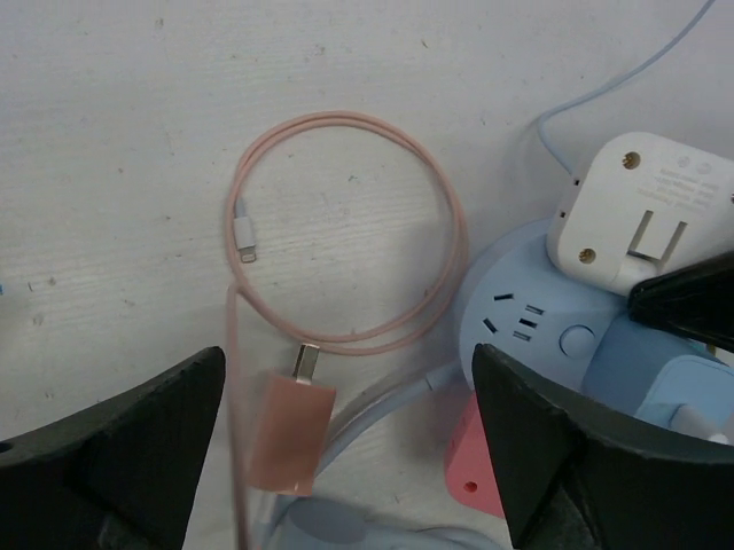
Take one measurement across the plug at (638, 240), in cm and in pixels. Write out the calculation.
Physical size ≈ 5.7 cm
Edge pixels: (620, 295), (673, 141)
Size in pixels = √((673 − 620)² + (295 − 141)²) = 163 px
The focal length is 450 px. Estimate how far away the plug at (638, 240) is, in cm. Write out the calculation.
Distance = focal length × physical size ÷ size in pixels = 450 × 5.7 ÷ 163 = 15.7 cm
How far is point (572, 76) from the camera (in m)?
0.277
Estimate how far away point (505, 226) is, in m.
0.254
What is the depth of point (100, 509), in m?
0.078
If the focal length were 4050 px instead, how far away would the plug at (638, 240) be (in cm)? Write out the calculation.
Distance = focal length × physical size ÷ size in pixels = 4050 × 5.7 ÷ 163 = 141.6 cm
